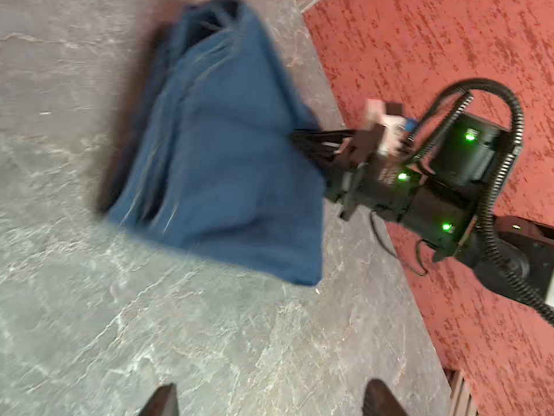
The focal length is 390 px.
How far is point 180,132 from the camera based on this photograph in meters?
0.330

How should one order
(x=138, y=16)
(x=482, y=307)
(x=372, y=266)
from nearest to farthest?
(x=138, y=16)
(x=372, y=266)
(x=482, y=307)

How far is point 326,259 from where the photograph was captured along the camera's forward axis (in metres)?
0.510

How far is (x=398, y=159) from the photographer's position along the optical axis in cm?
41.1

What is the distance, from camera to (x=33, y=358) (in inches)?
9.08

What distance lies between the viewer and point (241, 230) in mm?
371

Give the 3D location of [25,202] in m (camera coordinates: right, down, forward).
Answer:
(-0.163, -0.004, 0.250)

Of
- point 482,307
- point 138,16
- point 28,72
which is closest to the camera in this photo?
point 28,72

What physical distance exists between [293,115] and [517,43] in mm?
395

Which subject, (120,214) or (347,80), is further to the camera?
(347,80)

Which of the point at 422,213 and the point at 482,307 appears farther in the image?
the point at 482,307

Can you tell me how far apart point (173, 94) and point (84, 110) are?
74mm

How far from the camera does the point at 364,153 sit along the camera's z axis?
0.393 meters

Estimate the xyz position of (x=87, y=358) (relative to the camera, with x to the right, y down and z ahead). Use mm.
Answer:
(-121, 89, 253)

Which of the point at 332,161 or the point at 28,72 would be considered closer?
the point at 28,72

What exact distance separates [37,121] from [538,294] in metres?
0.416

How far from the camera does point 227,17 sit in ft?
1.274

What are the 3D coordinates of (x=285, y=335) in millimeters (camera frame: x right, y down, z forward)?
(8, 119, 405)

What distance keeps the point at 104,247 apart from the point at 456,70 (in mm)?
609

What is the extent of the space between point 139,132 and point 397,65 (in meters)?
0.530

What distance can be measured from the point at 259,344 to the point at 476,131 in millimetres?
272

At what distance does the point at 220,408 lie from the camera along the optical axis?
0.320 m

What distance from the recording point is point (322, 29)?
75.6 cm
